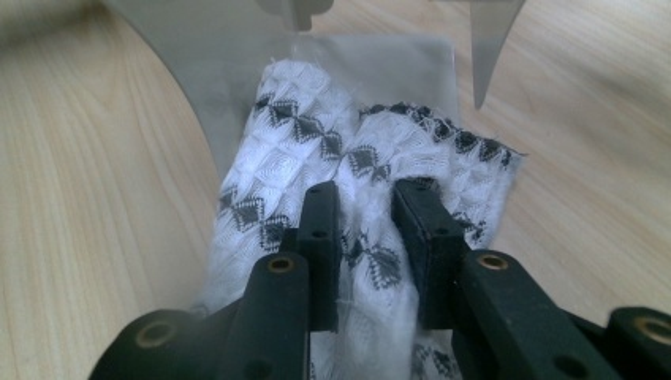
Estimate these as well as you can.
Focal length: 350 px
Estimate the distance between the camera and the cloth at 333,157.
I'd say 5.3 in.
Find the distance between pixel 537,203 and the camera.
Roughly 5.2 in.
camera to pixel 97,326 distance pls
It's about 4.8 in away.
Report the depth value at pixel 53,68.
I'd say 7.9 in.
